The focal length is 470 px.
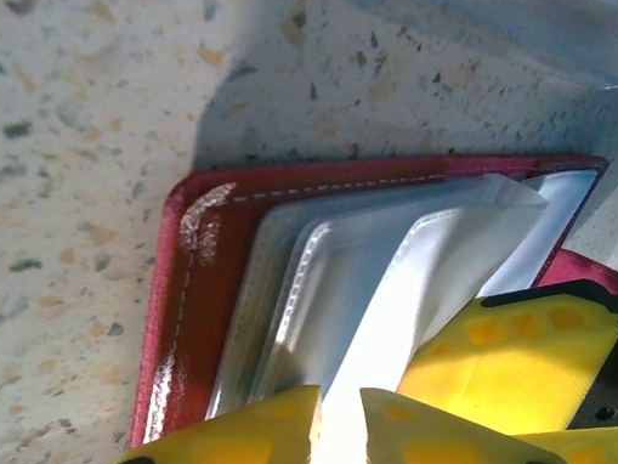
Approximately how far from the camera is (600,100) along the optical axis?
0.134 m

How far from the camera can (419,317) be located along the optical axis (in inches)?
4.55

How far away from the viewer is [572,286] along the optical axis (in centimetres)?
14.4

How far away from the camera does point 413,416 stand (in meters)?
0.075

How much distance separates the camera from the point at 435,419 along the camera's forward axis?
0.239 ft

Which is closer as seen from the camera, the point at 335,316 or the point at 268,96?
the point at 268,96

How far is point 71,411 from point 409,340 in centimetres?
7.9

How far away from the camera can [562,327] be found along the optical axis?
13.0 cm

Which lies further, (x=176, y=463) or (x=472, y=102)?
(x=472, y=102)

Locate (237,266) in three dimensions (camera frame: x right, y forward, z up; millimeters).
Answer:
(-10, 68, -5)

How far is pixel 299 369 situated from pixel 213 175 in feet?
0.142

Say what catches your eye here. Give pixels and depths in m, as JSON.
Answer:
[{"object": "card holder", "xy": [193, 300], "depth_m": 0.067}]

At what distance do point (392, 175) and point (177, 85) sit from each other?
0.043m

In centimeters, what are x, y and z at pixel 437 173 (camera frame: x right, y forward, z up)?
(2.6, 9.3, 1.2)

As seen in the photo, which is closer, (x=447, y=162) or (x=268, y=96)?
(x=268, y=96)

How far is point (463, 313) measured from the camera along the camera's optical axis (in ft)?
0.473

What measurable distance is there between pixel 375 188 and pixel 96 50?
1.90 inches

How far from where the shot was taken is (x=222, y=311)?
0.071m
